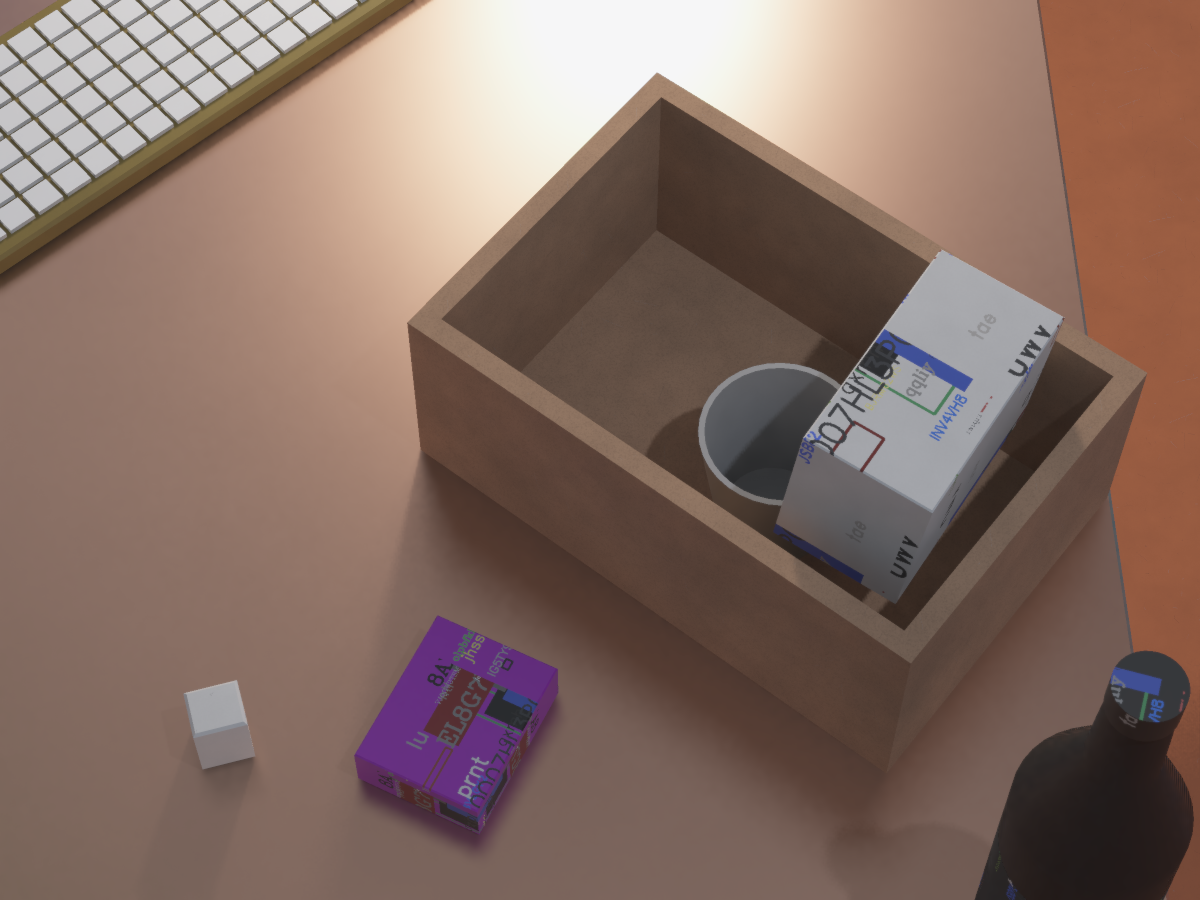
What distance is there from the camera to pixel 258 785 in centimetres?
132.3

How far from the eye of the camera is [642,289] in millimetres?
1473

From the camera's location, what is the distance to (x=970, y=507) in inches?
55.21

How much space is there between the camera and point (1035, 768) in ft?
3.63

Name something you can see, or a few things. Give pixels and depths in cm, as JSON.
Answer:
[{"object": "block", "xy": [219, 724], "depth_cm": 129.8}, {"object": "bottle", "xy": [1100, 799], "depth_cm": 106.9}]

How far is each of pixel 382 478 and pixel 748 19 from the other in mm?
371

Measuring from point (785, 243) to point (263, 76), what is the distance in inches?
12.97

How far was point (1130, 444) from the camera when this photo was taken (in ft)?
7.07

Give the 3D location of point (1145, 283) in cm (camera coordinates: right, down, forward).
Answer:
(45.2, -13.8, 223.5)

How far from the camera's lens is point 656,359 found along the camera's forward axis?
1.45m

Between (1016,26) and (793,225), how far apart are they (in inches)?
10.29

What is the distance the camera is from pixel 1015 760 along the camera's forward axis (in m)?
1.33

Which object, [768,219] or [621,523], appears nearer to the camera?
[621,523]

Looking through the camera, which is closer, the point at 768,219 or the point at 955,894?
the point at 955,894

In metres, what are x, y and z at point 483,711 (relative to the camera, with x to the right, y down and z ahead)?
(-0.057, 0.127, 1.313)

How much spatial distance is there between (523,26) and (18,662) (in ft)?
1.58

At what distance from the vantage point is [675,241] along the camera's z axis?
1.49 m
